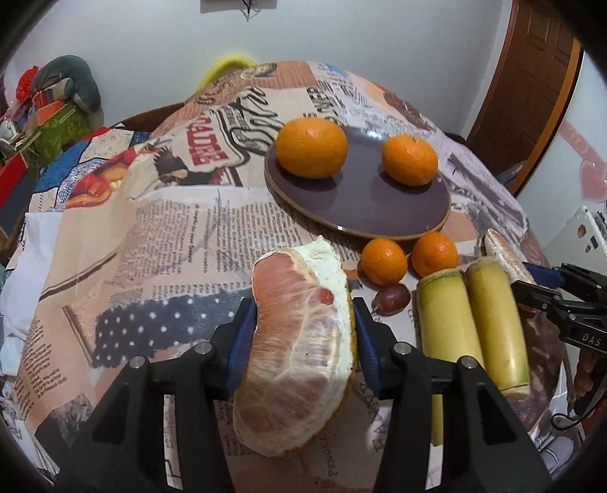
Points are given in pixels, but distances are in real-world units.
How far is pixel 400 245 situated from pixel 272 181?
0.382ft

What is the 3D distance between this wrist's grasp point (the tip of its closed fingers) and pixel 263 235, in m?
0.064

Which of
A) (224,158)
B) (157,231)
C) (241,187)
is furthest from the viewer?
(224,158)

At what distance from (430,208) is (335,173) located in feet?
0.325

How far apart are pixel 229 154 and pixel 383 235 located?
17.8 centimetres

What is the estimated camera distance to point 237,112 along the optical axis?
309mm

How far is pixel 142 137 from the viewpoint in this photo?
614mm

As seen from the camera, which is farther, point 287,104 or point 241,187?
point 287,104

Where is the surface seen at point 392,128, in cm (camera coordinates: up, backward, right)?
(20.6, -35.6, 15.6)

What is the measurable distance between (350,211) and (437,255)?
81 millimetres

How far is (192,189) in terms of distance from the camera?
0.600ft

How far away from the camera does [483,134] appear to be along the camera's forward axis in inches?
59.17

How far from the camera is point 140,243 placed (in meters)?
0.145

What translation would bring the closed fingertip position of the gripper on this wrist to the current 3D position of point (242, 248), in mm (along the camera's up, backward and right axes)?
(32, -27, -42)

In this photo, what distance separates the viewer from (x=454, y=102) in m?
1.474

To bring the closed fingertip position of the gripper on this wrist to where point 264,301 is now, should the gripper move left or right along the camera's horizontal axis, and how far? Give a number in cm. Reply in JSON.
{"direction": "left", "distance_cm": 1.9}

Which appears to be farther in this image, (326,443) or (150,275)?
(150,275)

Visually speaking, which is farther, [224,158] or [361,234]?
[224,158]

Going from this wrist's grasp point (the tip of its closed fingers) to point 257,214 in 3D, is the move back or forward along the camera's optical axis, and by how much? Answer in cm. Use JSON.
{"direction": "forward", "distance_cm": 5.0}

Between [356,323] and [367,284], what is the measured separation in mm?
62

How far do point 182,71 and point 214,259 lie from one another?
4.617ft

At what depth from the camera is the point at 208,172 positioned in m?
0.199

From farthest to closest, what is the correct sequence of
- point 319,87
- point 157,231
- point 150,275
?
point 319,87 → point 157,231 → point 150,275

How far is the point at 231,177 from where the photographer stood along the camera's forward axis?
200mm

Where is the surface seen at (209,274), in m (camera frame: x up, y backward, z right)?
(-0.019, -0.138, -0.060)

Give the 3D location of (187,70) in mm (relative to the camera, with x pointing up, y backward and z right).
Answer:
(988, -920, -666)

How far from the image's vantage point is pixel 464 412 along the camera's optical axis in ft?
0.140
